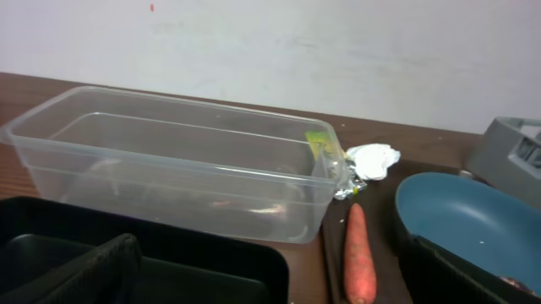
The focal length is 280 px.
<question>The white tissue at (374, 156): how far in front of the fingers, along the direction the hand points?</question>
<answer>324 millimetres</answer>
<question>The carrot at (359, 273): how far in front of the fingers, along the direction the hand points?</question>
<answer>105 millimetres</answer>
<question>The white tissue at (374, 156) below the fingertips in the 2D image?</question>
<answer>no</answer>
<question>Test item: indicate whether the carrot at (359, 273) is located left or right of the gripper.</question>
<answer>right</answer>
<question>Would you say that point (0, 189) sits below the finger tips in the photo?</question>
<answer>no</answer>
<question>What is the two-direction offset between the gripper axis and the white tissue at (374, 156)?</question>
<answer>165 millimetres to the right and 128 millimetres down</answer>
